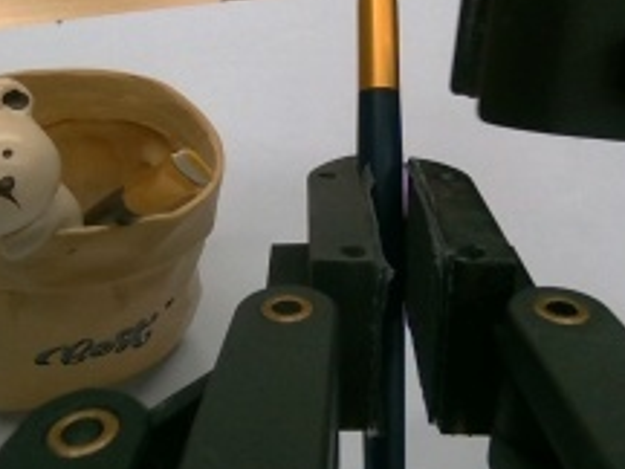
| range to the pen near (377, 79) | 9.5 centimetres |
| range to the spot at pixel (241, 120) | 32.0 centimetres |
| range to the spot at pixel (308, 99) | 34.8 centimetres |
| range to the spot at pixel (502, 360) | 7.5 centimetres |
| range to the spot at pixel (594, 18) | 8.5 centimetres |
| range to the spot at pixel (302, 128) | 32.8 centimetres |
